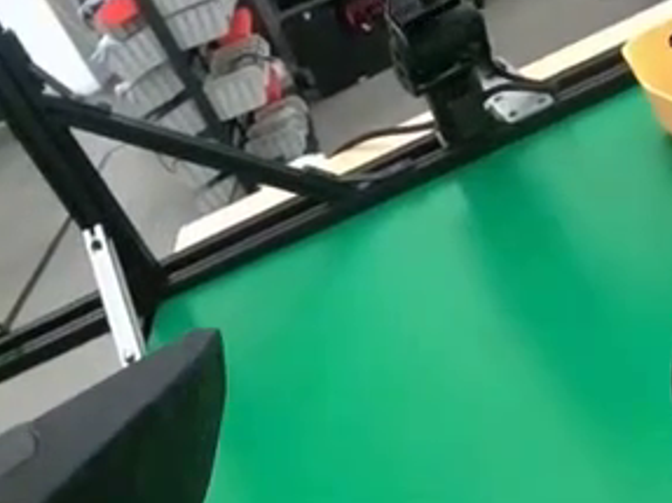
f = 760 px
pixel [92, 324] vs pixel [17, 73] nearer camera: Pixel [17, 73]
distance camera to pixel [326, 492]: 17.8 inches
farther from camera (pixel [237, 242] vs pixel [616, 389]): Pixel [237, 242]
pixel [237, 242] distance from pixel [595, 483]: 19.1 inches
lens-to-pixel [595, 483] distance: 14.6 inches
